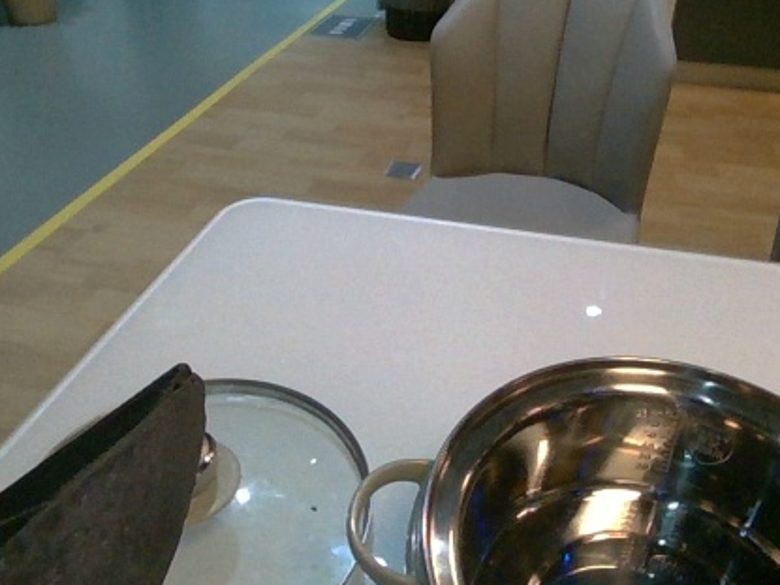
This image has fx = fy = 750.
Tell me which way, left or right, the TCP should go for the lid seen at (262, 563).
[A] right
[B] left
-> [B] left
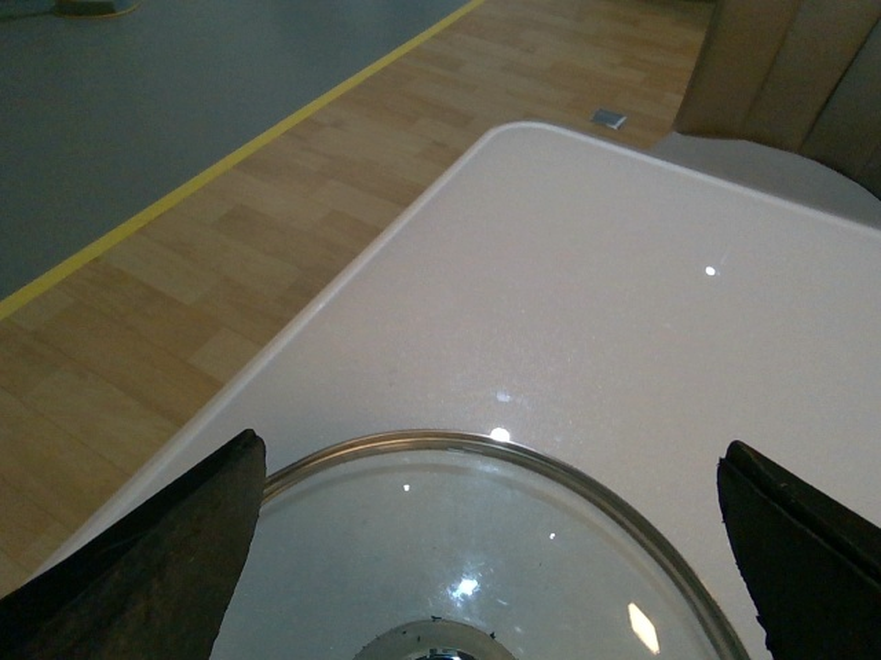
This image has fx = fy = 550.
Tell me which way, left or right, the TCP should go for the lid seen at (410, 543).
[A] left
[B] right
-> [A] left
